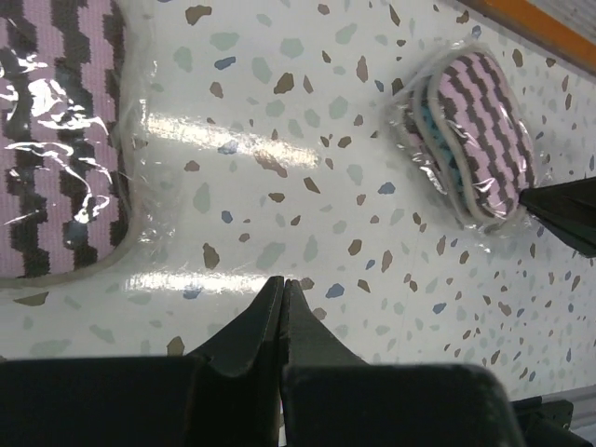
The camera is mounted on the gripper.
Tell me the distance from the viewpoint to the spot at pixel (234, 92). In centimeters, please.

roughly 25.4 centimeters

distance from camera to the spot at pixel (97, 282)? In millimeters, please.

roughly 228 millimeters

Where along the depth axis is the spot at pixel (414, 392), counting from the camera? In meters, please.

roughly 0.032 meters

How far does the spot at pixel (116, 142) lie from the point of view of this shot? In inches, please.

roughly 7.0 inches

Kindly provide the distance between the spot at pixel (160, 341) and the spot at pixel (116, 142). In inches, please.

roughly 5.6 inches

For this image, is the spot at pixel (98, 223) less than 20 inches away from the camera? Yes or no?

yes

